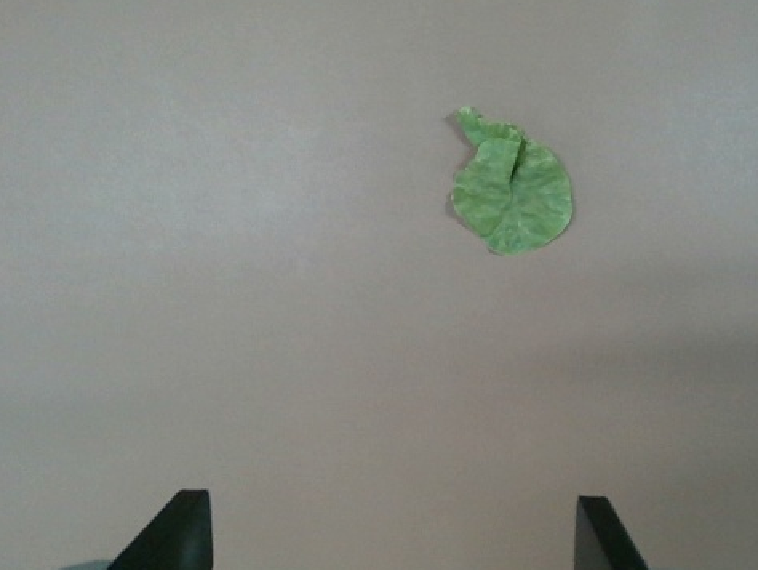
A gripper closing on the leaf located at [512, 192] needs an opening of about 11.1cm.
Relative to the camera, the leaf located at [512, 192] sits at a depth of 59.9cm.
